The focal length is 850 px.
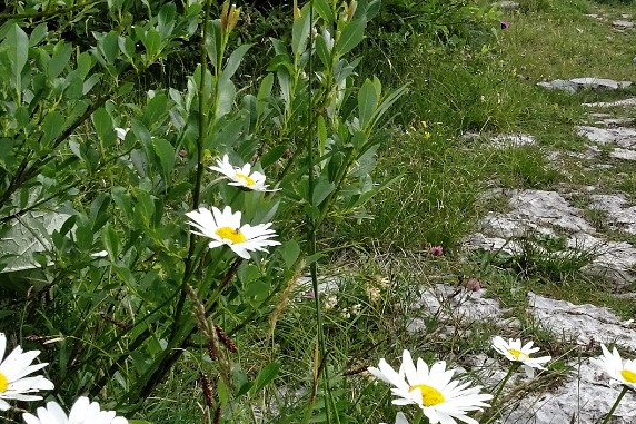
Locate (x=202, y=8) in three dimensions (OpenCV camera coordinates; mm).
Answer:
(-193, -356, 1545)

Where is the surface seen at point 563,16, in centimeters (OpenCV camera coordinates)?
(354, -283, 1187)

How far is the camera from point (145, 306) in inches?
66.8

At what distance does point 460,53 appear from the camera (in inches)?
281

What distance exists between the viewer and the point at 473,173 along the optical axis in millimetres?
4723

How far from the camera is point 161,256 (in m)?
1.52

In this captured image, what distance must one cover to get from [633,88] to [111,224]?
7.29m

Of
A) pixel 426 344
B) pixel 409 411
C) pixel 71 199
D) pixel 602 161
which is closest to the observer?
pixel 409 411

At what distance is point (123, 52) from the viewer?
1.77 metres

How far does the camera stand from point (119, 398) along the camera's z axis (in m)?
1.69

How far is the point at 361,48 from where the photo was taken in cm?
611

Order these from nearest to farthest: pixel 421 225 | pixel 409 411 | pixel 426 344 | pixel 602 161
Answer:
pixel 409 411
pixel 426 344
pixel 421 225
pixel 602 161

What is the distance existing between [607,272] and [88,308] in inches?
105

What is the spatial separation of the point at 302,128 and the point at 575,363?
1.60 m

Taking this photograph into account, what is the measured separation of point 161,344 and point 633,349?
2073 mm

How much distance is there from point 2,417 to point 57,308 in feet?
1.14

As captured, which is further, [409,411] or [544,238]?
[544,238]

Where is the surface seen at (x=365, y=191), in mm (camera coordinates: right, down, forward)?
(98, -39, 1678)

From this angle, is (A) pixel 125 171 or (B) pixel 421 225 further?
(B) pixel 421 225

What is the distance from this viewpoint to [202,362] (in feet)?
5.79

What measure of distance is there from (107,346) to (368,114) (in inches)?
27.3

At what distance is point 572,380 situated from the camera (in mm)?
2739

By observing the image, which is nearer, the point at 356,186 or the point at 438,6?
the point at 356,186
